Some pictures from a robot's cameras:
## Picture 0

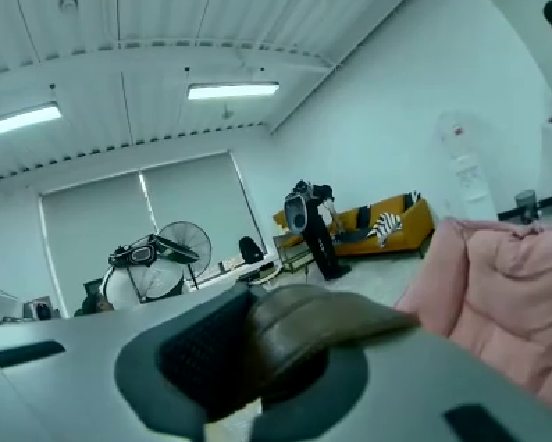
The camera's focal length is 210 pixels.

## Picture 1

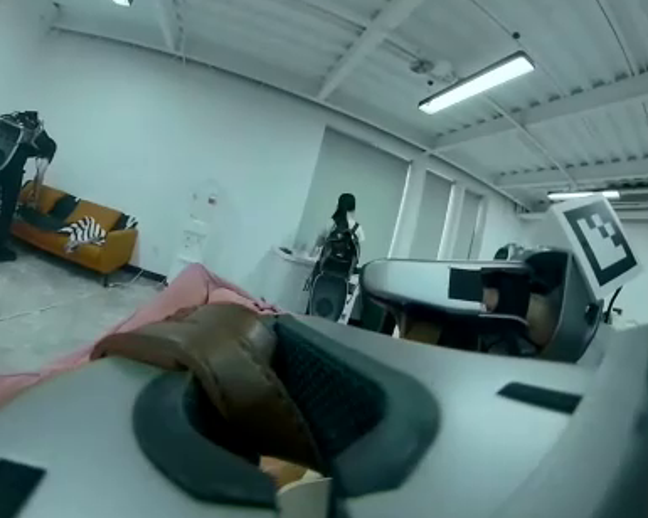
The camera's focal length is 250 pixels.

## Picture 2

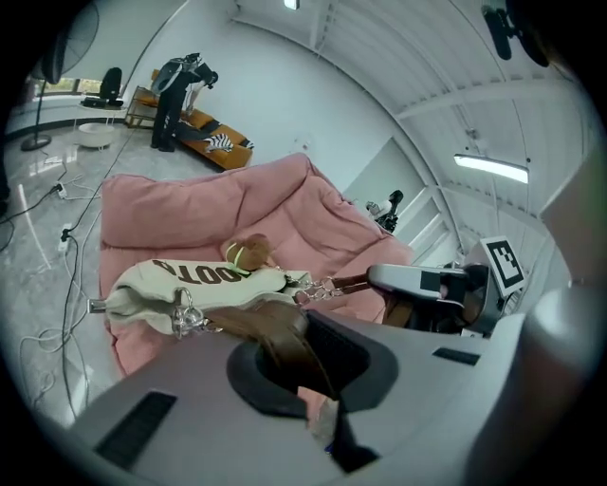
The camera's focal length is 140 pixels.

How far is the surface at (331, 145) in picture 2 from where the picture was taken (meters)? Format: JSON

{"estimate_m": 2.18}

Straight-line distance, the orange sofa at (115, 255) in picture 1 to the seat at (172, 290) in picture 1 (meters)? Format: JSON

{"estimate_m": 1.91}

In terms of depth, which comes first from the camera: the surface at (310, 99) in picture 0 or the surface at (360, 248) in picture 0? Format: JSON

{"estimate": "surface at (360, 248) in picture 0"}

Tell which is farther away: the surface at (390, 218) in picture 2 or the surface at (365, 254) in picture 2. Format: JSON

{"estimate": "surface at (390, 218) in picture 2"}

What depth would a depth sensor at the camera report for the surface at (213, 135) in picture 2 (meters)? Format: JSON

{"estimate_m": 1.68}

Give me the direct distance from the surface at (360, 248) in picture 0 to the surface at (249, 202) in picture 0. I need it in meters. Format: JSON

{"estimate_m": 2.07}

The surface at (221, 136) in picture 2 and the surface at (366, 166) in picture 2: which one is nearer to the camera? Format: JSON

{"estimate": "surface at (221, 136) in picture 2"}

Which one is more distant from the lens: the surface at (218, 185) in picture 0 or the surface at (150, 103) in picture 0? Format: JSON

{"estimate": "surface at (218, 185) in picture 0"}

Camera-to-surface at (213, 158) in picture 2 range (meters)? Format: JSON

{"estimate_m": 1.68}

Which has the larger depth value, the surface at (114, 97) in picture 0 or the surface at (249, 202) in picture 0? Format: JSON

{"estimate": "surface at (249, 202) in picture 0"}

